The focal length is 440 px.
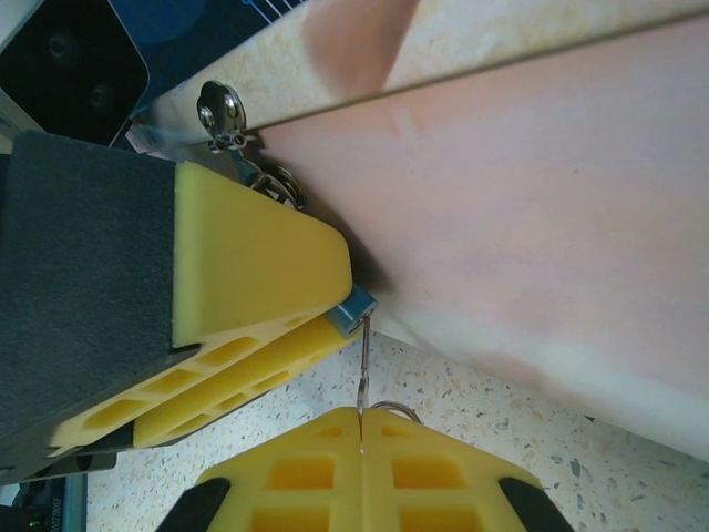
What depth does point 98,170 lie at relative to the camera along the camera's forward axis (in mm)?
77

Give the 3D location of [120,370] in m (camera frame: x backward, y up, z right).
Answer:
(-0.065, -0.015, -0.035)

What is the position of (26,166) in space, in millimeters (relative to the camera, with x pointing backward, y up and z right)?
(-76, 18, -59)

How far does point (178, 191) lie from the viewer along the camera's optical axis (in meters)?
0.076

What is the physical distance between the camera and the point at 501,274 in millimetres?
74

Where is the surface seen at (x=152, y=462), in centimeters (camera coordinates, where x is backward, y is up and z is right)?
(-30.2, -13.5, -14.3)

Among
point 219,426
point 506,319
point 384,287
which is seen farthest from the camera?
point 219,426

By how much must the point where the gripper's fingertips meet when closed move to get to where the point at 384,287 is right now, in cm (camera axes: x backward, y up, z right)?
(-1.4, 3.0, 0.6)

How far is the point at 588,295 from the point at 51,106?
138 millimetres

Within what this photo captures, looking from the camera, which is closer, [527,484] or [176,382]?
[527,484]

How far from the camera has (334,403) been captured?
217 millimetres

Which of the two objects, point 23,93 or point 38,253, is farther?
point 23,93

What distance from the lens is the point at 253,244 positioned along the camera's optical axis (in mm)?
80

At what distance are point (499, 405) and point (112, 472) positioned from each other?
12.49 inches

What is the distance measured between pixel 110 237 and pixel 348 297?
0.154ft

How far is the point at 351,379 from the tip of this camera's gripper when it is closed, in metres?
0.126

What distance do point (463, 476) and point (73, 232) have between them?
74 millimetres

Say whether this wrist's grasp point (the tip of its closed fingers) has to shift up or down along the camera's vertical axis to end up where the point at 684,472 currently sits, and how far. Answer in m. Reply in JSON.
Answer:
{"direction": "down", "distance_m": 0.020}

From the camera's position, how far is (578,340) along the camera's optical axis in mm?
73

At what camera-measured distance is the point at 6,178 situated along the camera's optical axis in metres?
0.078

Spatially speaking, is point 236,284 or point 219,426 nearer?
point 236,284

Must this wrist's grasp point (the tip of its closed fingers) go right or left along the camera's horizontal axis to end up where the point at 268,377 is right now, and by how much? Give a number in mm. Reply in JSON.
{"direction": "left", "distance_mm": 23}

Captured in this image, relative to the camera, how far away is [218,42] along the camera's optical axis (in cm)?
58.6

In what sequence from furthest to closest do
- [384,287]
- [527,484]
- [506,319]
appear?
[384,287], [506,319], [527,484]

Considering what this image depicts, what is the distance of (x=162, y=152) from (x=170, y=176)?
0.288 feet

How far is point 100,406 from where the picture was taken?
6.9cm
